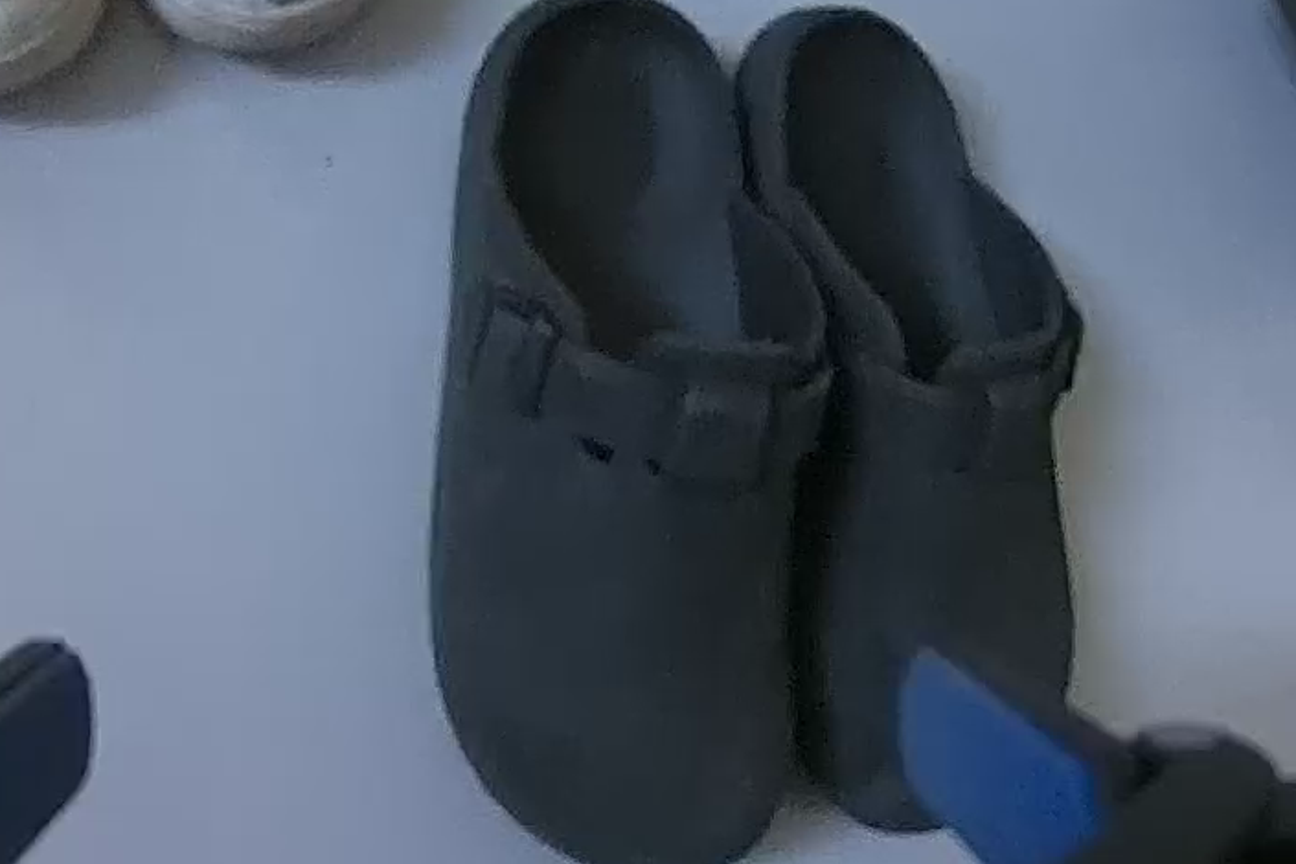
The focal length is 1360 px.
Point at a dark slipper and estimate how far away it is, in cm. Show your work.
Location: (581, 405)
Edge pixels: (442, 419), (810, 447)
Span in pixels = sqrt((810 - 442)^2 + (447 - 419)^2) = 369 px
True span: about 11.3 cm
Distance = focal length * true span / span in pixels = 1360 * 11.3 / 369 = 41.6 cm
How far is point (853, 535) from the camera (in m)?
0.426
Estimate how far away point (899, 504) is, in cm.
41.8
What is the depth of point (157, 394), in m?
0.435
